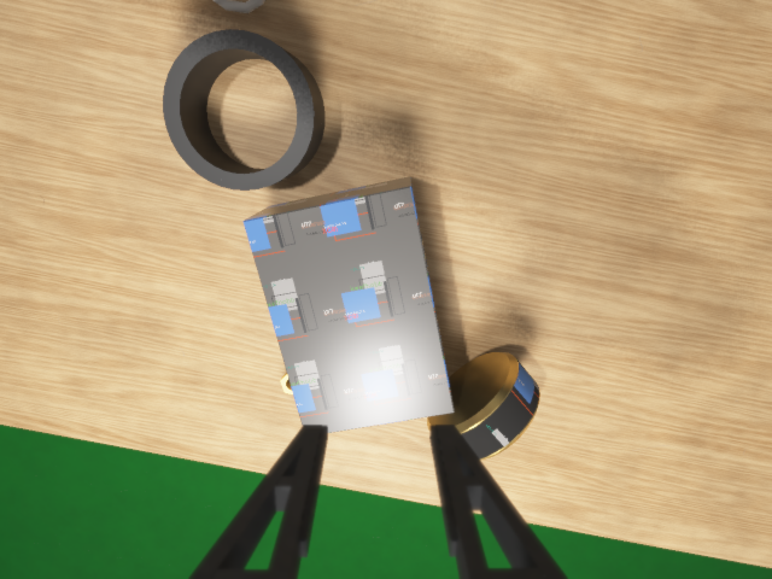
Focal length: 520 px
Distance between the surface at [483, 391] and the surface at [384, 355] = 7.8cm
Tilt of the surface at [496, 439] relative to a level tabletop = 2°
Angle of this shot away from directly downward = 17°
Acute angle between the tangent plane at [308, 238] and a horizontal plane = 0°
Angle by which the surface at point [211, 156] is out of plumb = 1°
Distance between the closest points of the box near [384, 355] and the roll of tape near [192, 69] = 1.6cm
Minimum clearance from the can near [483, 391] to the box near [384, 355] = 0.4cm
